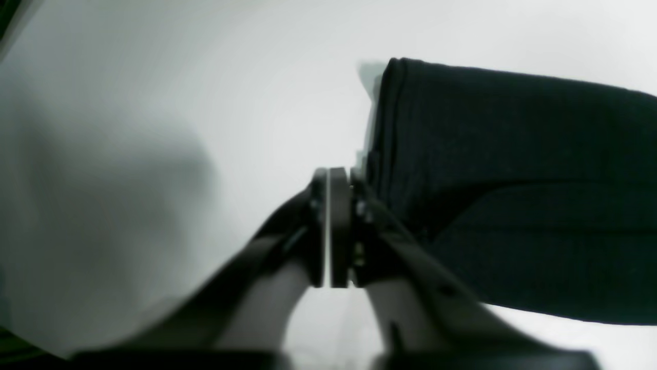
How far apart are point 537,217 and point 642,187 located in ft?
0.30

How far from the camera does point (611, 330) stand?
8.67 inches

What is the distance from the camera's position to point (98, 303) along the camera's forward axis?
21.2 centimetres

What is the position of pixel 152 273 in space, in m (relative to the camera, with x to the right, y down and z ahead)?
(-0.142, 0.066, 0.216)

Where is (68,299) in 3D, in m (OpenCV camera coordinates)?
(-0.206, 0.086, 0.212)

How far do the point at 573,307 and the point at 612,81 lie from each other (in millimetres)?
189

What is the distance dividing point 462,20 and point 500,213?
169 millimetres

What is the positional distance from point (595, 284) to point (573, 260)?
0.03m

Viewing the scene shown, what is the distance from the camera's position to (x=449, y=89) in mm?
232

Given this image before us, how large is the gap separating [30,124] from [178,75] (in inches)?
5.02

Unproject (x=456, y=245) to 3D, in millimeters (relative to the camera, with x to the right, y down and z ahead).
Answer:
(90, 42, 205)

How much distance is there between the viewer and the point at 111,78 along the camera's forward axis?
23.6cm

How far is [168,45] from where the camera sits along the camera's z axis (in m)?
0.24

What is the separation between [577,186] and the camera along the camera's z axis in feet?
0.75

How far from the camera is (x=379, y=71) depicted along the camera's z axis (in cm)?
23.8

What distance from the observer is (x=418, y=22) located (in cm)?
24.3

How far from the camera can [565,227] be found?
0.23 meters

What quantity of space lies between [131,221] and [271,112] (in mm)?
142
